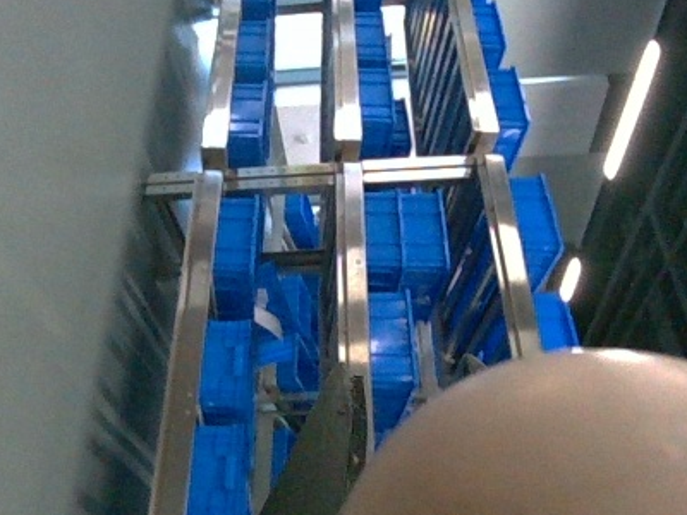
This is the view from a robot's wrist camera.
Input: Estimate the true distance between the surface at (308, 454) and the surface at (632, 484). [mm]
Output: 46 millimetres
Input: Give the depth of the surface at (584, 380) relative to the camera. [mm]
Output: 85 millimetres
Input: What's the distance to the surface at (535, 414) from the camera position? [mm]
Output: 83 millimetres
